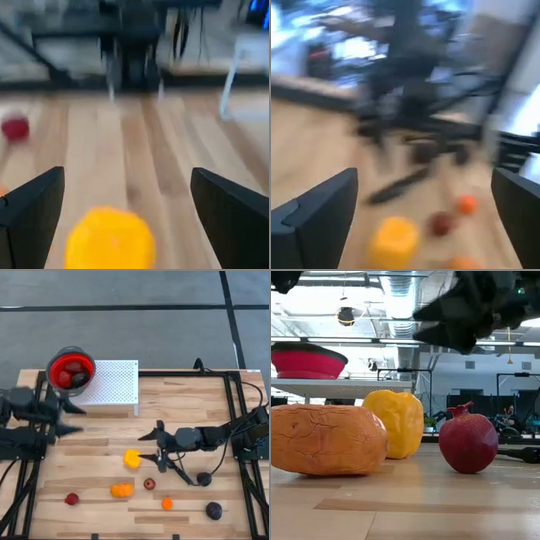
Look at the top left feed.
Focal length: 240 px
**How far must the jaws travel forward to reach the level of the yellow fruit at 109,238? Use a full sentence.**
In the pointing direction, the distance still to close between the jaws and the yellow fruit at 109,238 is 0.045 metres.

